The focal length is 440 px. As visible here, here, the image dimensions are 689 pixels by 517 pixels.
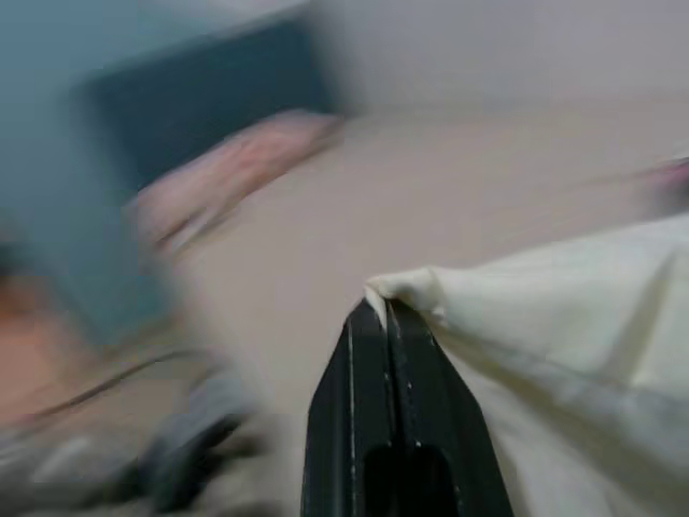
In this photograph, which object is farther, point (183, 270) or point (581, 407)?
point (183, 270)

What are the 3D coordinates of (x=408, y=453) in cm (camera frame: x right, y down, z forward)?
(1.0, 3.1, 6.7)

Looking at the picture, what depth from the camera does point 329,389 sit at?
76 millimetres

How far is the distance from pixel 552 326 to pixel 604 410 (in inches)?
0.75

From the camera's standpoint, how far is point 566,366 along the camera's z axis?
9.0cm

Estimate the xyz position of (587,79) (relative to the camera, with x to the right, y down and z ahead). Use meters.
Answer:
(0.478, -0.336, 0.845)

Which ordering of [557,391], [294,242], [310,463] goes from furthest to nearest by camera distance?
[294,242], [557,391], [310,463]

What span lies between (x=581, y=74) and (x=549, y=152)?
195 mm

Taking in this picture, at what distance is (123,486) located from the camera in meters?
0.34

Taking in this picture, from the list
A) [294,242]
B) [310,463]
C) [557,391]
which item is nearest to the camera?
[310,463]

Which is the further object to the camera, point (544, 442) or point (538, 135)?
point (538, 135)

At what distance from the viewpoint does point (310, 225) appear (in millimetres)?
849

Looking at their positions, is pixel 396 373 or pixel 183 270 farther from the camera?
pixel 183 270

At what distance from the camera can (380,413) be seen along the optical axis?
0.07 m

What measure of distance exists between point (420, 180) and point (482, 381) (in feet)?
2.62

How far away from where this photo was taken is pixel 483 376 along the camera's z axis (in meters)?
0.10

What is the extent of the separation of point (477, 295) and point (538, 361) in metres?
0.02

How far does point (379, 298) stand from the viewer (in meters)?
0.10

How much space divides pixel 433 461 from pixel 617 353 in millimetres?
53

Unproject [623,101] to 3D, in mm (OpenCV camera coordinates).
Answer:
(533, -284, 820)

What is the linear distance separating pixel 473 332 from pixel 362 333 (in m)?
0.02

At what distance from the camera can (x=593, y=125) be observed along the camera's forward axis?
826mm

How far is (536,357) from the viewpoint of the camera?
0.09 m
